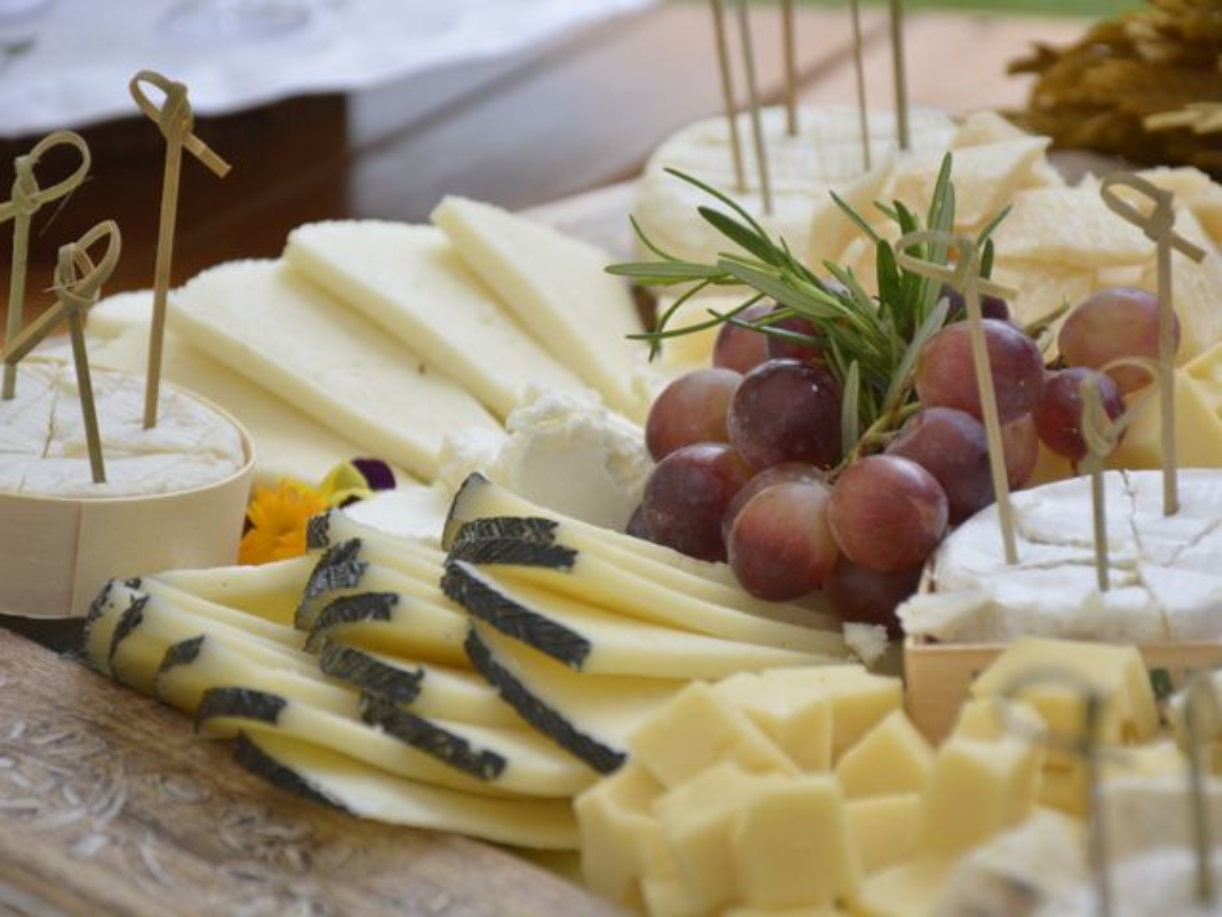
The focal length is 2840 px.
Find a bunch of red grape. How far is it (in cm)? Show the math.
Position in the image: (841, 491)
Edges: (631, 526), (1154, 354)
Size in the image = sqrt((1154 - 631)^2 + (526 - 354)^2) = 551 px
True size: about 12.8 cm
Distance from the camera = focal length * true size / size in the image = 2840 * 12.8 / 551 = 66.0 cm
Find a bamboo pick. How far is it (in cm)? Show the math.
Position in the image: (197, 148)
Edges: (155, 423), (174, 83)
Size in the image = sqrt((174 - 155)^2 + (423 - 83)^2) = 341 px
True size: about 8.3 cm
Distance from the camera = focal length * true size / size in the image = 2840 * 8.3 / 341 = 69.1 cm
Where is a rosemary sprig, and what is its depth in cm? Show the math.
Position in the image: (829, 302)
Edges: (608, 268), (940, 329)
Size in the image = sqrt((940 - 608)^2 + (329 - 268)^2) = 338 px
True size: about 8.0 cm
Distance from the camera = focal length * true size / size in the image = 2840 * 8.0 / 338 = 67.2 cm
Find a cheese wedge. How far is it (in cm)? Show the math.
Position in the image: (619, 587)
Edges: (459, 533), (841, 656)
Size in the image = sqrt((841 - 459)^2 + (656 - 533)^2) = 401 px
True size: about 8.9 cm
Distance from the camera = focal length * true size / size in the image = 2840 * 8.9 / 401 = 63.0 cm
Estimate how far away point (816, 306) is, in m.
0.663
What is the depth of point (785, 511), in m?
0.643
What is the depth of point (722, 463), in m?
0.681
